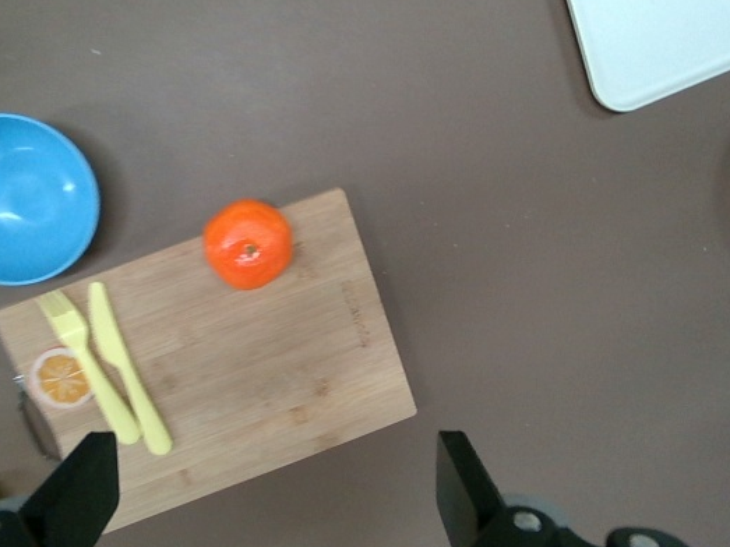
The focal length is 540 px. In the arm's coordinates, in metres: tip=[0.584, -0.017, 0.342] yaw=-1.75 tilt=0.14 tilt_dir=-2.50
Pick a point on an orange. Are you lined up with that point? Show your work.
Orange: pixel (247, 239)
Where the gripper would land: (265, 256)
Gap right in the picture ≈ -0.014 m
Gap up in the picture ≈ 0.015 m
Picture right, in the arm's axes = (cos(yaw), sin(yaw)) = (cos(-1.75), sin(-1.75)) = (-0.178, -0.984)
Picture up, in the arm's axes = (-sin(yaw), cos(yaw)) = (0.984, -0.178)
Move = gap right * picture right + gap up * picture up = -0.014 * (-0.178, -0.984) + 0.015 * (0.984, -0.178) = (0.017, 0.011) m
Goal = tip + move = (0.584, -0.017) + (0.017, 0.011) = (0.601, -0.006) m
Distance to move = sqrt(0.017^2 + 0.011^2) = 0.02025 m
Lined up (within 0.02 m)? 0.02025 >= 0.02, so no
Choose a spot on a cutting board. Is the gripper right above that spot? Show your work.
Cutting board: pixel (267, 376)
Where the gripper would land: (265, 256)
Gap right in the picture ≈ -0.003 m
Gap up in the picture ≈ -0.125 m
Picture right, in the arm's axes = (cos(yaw), sin(yaw)) = (cos(-1.75), sin(-1.75)) = (-0.178, -0.984)
Picture up, in the arm's axes = (-sin(yaw), cos(yaw)) = (0.984, -0.178)
Move = gap right * picture right + gap up * picture up = -0.003 * (-0.178, -0.984) + (-0.125) * (0.984, -0.178) = (-0.122, 0.025) m
Goal = tip + move = (0.584, -0.017) + (-0.122, 0.025) = (0.462, 0.008) m
Distance to move = sqrt((-0.122)^2 + 0.025^2) = 0.125 m
Lined up (within 0.02 m)? 0.125 >= 0.02, so no
